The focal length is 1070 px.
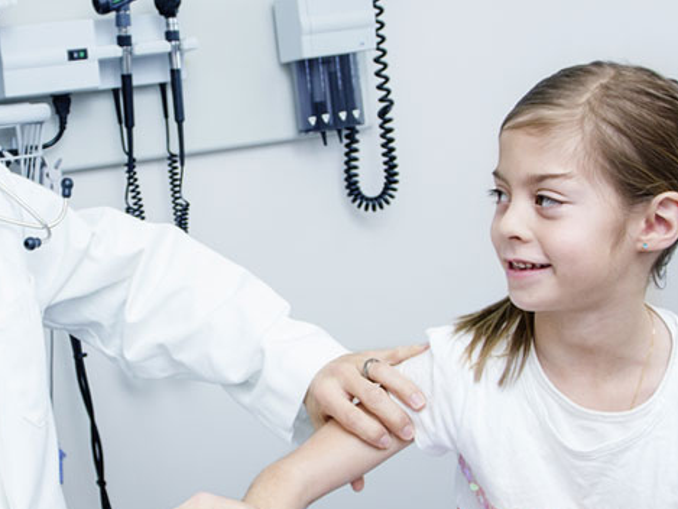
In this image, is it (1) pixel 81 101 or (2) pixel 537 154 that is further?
(1) pixel 81 101

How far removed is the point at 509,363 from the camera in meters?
1.24

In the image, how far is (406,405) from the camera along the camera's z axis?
1268 mm

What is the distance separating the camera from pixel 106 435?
6.08 ft

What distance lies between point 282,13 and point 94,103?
381 millimetres

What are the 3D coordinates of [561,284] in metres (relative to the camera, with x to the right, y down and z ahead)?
(0.23, 0.03, 1.13)

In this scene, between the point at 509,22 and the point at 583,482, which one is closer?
the point at 583,482

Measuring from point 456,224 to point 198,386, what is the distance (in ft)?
2.11

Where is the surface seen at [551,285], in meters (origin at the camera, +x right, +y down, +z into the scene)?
(0.22, 0.03, 1.13)

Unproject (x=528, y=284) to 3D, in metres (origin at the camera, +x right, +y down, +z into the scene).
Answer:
(0.19, 0.03, 1.13)

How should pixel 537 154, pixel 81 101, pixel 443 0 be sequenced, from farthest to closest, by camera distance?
pixel 443 0 > pixel 81 101 > pixel 537 154

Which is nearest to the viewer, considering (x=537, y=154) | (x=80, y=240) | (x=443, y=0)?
(x=537, y=154)

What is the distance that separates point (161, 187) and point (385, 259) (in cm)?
52

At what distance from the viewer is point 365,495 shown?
85.4 inches

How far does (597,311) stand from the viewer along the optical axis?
1.20 m

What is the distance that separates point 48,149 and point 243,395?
0.56 metres

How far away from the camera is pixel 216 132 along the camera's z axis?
1.87 meters

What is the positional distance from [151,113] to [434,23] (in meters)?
0.63

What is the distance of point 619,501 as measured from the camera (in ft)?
3.82

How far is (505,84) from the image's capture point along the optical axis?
87.4 inches

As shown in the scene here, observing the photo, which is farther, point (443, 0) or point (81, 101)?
point (443, 0)

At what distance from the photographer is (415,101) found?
2.12 m

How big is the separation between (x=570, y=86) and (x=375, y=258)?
1.00m
